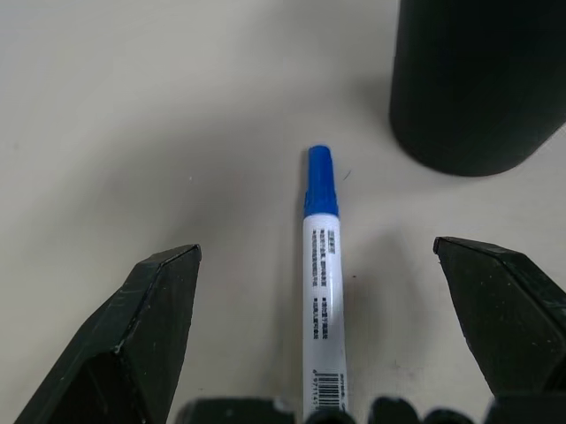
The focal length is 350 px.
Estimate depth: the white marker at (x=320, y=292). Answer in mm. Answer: 104 millimetres
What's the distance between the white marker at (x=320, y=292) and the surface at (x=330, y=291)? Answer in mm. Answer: 3 millimetres
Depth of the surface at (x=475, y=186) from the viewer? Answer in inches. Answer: 5.1 inches
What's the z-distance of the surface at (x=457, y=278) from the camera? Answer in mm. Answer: 91 millimetres
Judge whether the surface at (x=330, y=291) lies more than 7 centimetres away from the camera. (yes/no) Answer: Yes
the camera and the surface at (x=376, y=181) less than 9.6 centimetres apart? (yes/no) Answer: No
